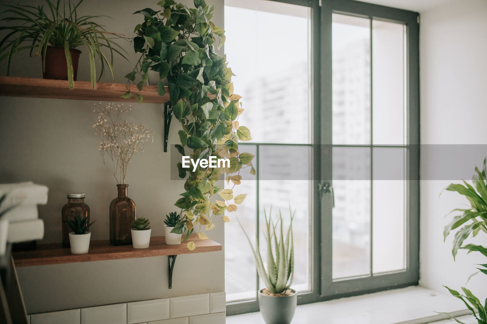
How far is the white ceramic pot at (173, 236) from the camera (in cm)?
133.3
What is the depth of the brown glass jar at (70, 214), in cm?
124.2
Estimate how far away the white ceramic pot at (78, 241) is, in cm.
115.6
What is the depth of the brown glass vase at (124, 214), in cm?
130.3
